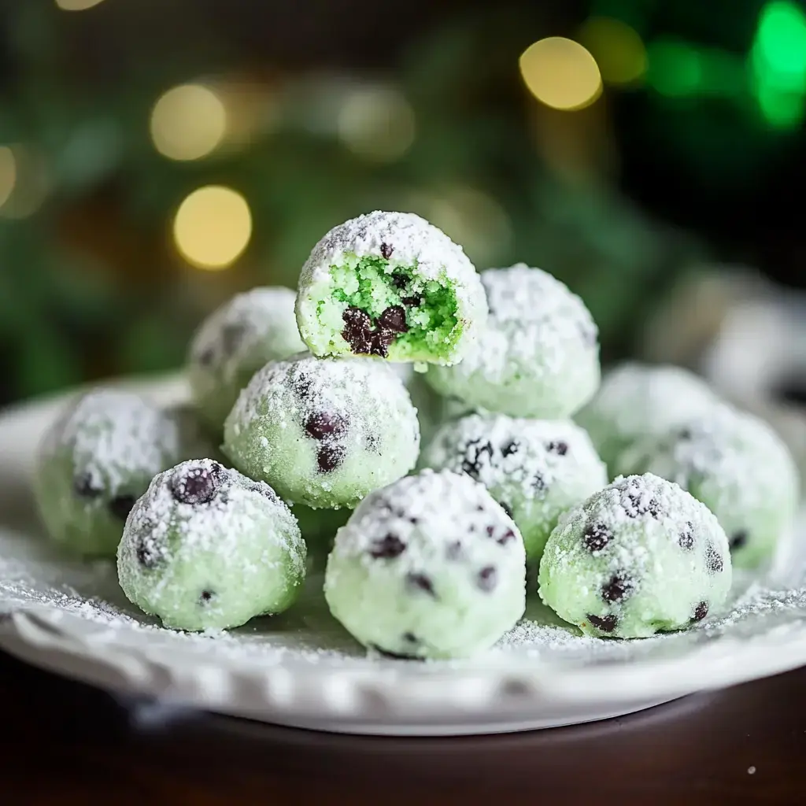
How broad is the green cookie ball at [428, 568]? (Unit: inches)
1.3 in
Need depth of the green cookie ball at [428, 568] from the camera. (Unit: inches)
10.2 in
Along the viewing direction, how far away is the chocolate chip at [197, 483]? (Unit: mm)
281 mm
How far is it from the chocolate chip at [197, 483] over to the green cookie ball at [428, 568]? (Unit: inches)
1.9 in
